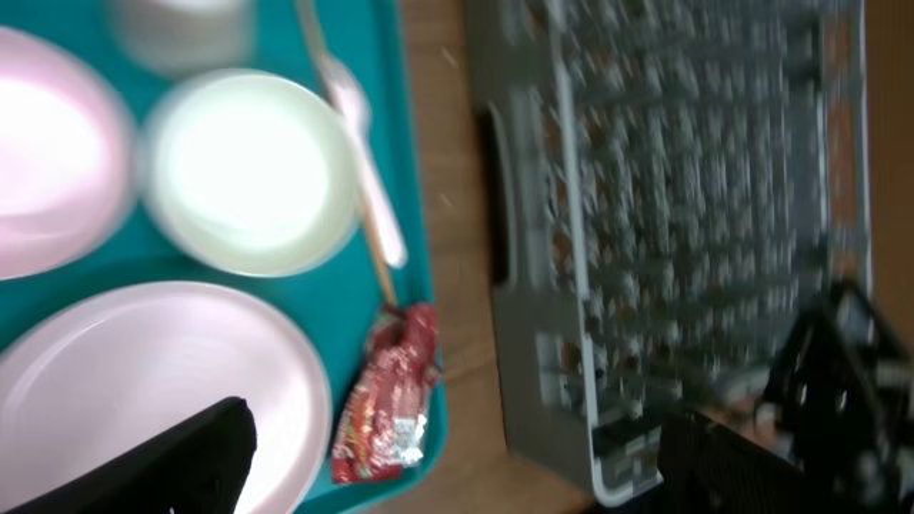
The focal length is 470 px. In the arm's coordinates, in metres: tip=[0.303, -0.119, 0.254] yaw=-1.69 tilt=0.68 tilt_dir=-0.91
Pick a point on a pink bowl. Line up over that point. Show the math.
Pink bowl: at (64, 126)
Going straight down, the gripper lands at: (271, 308)
Error right in the image ≈ -0.109 m
Error up in the image ≈ 0.106 m
Image right, in the arm's axes = (cos(yaw), sin(yaw)) = (cos(-1.69), sin(-1.69)) = (-0.119, -0.993)
Image up, in the arm's axes = (-sin(yaw), cos(yaw)) = (0.993, -0.119)
Move = error right × image right + error up × image up = -0.109 × (-0.119, -0.993) + 0.106 × (0.993, -0.119) = (0.118, 0.096) m
Target = tip + move = (0.303, -0.119) + (0.118, 0.096) = (0.421, -0.023) m
Distance to move = √(0.118² + 0.096²) = 0.152 m
Lined up to begin with (within 0.02 m)? 0.152 ≥ 0.02, so no
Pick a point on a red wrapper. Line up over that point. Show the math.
Red wrapper: at (386, 414)
Going straight down, the gripper lands at: (271, 308)
Error right in the image ≈ 0.079 m
Error up in the image ≈ -0.081 m
Image right, in the arm's axes = (cos(yaw), sin(yaw)) = (cos(-1.69), sin(-1.69)) = (-0.119, -0.993)
Image up, in the arm's axes = (-sin(yaw), cos(yaw)) = (0.993, -0.119)
Move = error right × image right + error up × image up = 0.079 × (-0.119, -0.993) + (-0.081) × (0.993, -0.119) = (-0.090, -0.069) m
Target = tip + move = (0.303, -0.119) + (-0.090, -0.069) = (0.213, -0.188) m
Distance to move = √((-0.090)² + (-0.069)²) = 0.113 m
Lined up to begin with (within 0.02 m)? 0.113 ≥ 0.02, so no
